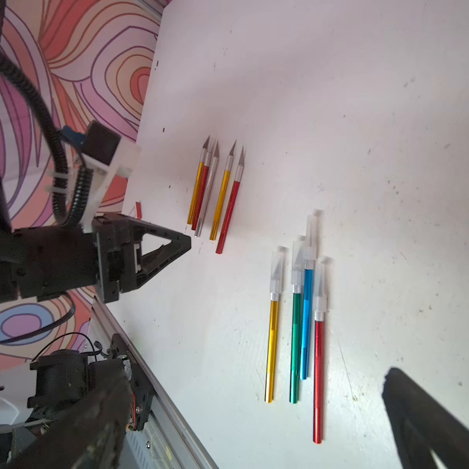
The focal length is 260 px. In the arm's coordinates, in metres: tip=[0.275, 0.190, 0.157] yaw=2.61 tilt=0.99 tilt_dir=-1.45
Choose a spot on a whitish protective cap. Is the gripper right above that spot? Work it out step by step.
Whitish protective cap: pixel (298, 261)
Where the gripper would land: (390, 347)
Gap right in the image ~ -0.079 m
Gap up in the image ~ 0.069 m
Image right, in the arm's axes = (cos(yaw), sin(yaw)) = (cos(2.61), sin(2.61)) = (-0.862, 0.507)
Image up, in the arm's axes = (-sin(yaw), cos(yaw)) = (-0.507, -0.862)
Move = gap right * image right + gap up * image up = -0.079 * (-0.862, 0.507) + 0.069 * (-0.507, -0.862) = (0.033, -0.100) m
Target = tip + move = (0.275, 0.190) + (0.033, -0.100) = (0.308, 0.090) m
Distance to move = sqrt(0.033**2 + (-0.100)**2) = 0.105 m
Lined up (within 0.02 m)? 0.105 >= 0.02, so no
